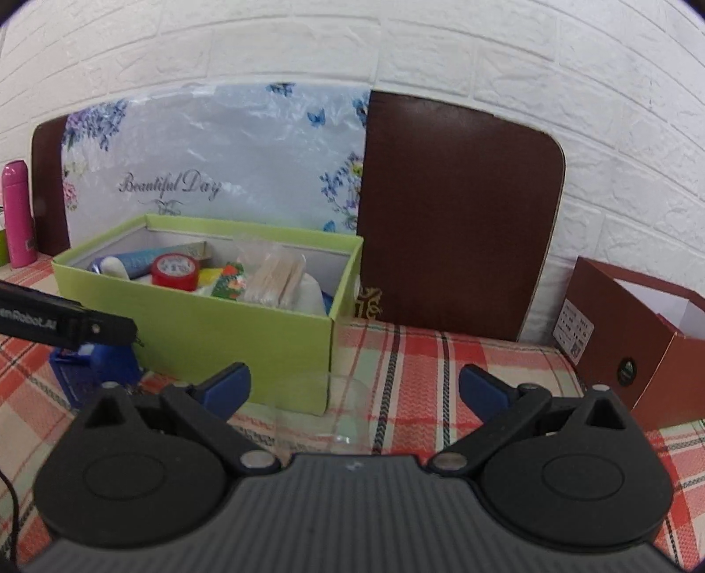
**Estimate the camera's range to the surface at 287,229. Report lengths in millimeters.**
Maybe 329mm.

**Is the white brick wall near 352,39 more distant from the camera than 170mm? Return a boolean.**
True

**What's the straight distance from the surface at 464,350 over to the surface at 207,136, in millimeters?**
About 357mm, straight-line.

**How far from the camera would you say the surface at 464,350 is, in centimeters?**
Close to 31.3cm.

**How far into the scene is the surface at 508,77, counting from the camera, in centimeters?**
Depth: 26.8cm.

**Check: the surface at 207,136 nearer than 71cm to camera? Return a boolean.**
True

